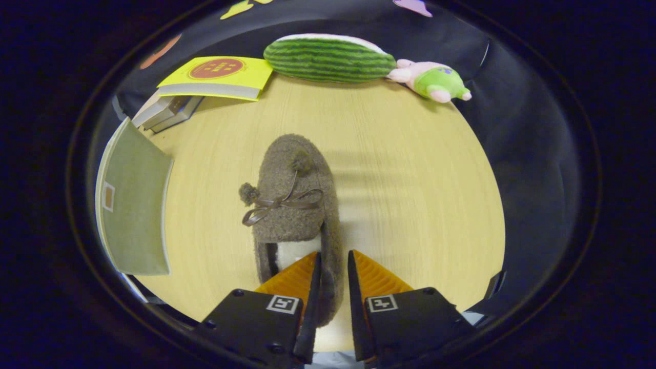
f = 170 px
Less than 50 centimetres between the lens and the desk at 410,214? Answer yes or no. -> yes
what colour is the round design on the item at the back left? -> the round design is red or orange-red.
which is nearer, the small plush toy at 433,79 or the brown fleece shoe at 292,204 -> the brown fleece shoe
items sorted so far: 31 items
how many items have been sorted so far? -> 31 items
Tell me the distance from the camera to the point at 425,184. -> 23.4 centimetres
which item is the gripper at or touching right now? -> its jaws are at the open end of the fuzzy slipper, with one jaw overlapping it, though it's not clear if it's actually touching.
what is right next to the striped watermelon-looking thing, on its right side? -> a small plush toy is right next to it.
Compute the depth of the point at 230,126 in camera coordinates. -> 25.8 centimetres
